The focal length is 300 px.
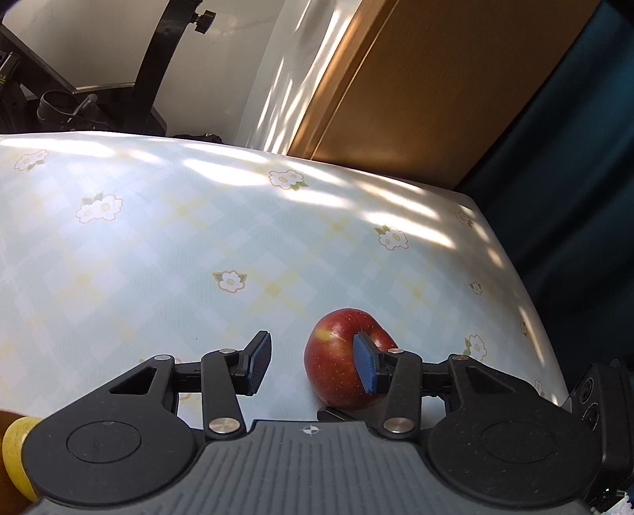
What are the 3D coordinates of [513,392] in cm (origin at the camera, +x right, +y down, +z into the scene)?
(5.5, 3.4, 6.2)

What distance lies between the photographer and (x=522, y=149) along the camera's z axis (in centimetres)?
41.1

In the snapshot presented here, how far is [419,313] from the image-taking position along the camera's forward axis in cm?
28.2

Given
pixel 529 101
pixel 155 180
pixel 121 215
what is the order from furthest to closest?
pixel 529 101 → pixel 155 180 → pixel 121 215

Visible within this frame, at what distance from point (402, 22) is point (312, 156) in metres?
0.228

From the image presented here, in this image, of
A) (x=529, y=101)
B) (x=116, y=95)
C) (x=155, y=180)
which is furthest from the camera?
(x=116, y=95)

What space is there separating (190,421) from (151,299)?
0.089m

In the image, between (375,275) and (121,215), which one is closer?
(121,215)

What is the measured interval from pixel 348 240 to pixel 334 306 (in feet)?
0.272

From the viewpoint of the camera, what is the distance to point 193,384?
0.297ft

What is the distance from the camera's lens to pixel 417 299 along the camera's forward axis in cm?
29.2

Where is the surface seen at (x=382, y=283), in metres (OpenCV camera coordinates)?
(0.070, 0.015, 0.285)

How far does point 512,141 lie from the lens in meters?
0.412

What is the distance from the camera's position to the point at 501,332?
325 mm

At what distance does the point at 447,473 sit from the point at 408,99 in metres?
0.411

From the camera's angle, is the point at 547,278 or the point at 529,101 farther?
the point at 547,278

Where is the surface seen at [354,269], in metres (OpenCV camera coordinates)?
(0.040, 0.001, 0.280)

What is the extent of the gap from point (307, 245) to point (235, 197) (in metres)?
0.084

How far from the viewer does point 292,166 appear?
337mm

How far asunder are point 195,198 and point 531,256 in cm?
57.3

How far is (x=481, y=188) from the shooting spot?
1.667 feet

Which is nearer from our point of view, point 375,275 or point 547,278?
point 375,275

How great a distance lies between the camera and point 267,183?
30.3cm
